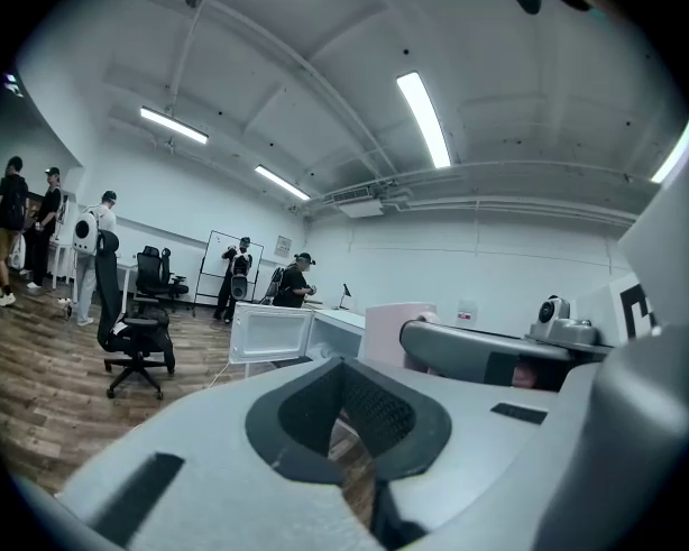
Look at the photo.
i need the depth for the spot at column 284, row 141 Around 256.0 centimeters.
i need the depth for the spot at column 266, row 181 Around 355.2 centimeters.
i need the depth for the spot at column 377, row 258 Around 356.5 centimeters.
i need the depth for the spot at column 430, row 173 Around 254.7 centimeters.
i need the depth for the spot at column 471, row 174 Around 222.0 centimeters.
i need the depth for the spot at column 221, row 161 Around 270.6 centimeters.
